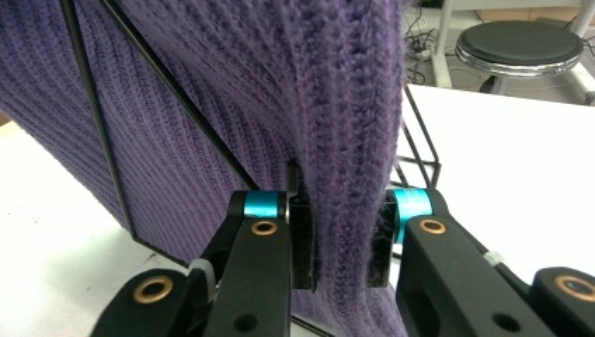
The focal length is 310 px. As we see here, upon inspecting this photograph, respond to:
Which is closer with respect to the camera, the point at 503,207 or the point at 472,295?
the point at 472,295

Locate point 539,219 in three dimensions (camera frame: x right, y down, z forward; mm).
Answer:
(165, 35, 206)

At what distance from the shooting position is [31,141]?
1.164ft

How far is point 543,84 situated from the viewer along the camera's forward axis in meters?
1.456

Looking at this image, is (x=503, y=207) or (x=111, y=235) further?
(x=111, y=235)

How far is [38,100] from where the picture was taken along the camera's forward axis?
5.31 inches

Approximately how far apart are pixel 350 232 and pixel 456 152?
0.735 ft

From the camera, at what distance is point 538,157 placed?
24.8 centimetres

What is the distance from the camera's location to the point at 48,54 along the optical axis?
0.399 ft

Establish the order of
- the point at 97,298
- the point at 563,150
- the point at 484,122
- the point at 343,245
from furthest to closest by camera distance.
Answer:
1. the point at 484,122
2. the point at 563,150
3. the point at 97,298
4. the point at 343,245

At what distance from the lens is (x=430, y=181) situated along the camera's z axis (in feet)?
0.784

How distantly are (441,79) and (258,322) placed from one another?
1665 millimetres

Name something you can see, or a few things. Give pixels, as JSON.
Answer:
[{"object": "black wire stand", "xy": [105, 143]}]

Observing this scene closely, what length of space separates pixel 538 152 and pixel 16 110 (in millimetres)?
349

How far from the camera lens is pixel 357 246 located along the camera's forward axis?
0.266ft

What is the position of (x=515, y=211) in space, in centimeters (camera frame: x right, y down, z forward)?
(15.4, 3.1, 21.3)

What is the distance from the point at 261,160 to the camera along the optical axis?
3.78 inches

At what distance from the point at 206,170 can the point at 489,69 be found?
1.000 meters
